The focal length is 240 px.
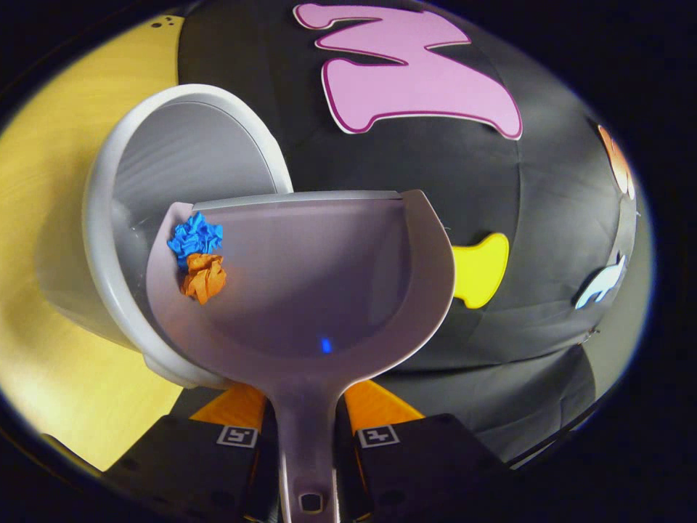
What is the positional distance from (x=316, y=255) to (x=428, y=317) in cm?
8.9

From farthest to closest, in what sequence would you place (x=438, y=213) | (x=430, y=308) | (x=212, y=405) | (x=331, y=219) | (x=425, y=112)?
(x=438, y=213), (x=425, y=112), (x=331, y=219), (x=430, y=308), (x=212, y=405)

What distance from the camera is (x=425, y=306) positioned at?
137 mm

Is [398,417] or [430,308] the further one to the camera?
[430,308]

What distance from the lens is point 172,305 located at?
0.111m

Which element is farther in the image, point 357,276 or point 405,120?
point 405,120

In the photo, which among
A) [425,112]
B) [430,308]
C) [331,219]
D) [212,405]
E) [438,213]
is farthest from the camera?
[438,213]

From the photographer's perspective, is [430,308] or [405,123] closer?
[430,308]

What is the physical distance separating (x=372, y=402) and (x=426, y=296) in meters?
0.081

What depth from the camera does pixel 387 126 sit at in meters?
0.264

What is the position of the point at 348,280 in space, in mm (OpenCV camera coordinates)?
(0, 15, 161)

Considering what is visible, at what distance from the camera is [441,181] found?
0.966 ft

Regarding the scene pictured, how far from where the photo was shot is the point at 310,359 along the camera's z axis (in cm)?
13.4

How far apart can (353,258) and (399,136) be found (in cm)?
22.7

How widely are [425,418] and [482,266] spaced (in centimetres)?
35.2

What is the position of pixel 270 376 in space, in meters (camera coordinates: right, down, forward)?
(-0.040, 0.071, 0.107)

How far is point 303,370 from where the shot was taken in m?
0.118

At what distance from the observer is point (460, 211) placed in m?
0.313

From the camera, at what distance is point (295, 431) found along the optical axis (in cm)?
7.2

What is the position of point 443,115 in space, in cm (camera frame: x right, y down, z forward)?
(14.2, -22.2, 23.6)

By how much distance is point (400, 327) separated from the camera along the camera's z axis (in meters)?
0.139

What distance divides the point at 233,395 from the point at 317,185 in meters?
0.325

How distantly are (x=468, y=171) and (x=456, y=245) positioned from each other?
0.134 meters
